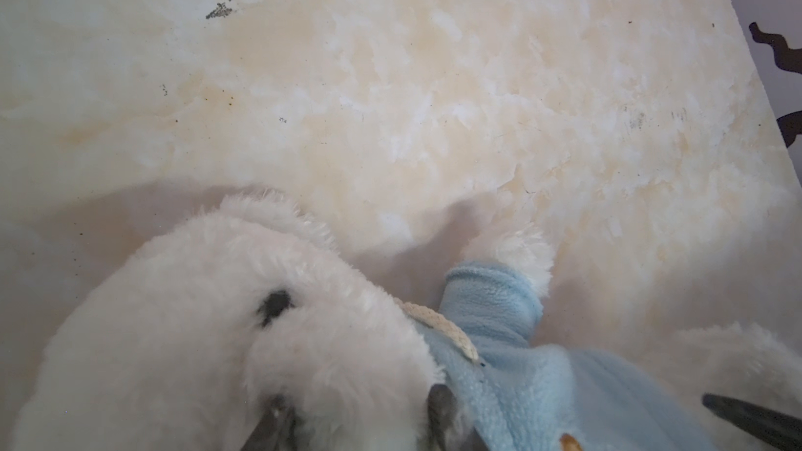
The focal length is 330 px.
Query: Is a rightward sweep from the image centre the one that risks meeting the dark eye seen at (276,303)?
Result: no
Query: To remove the teddy bear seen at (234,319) from the shot by discarding one half, left or right, which half goes?
Result: left
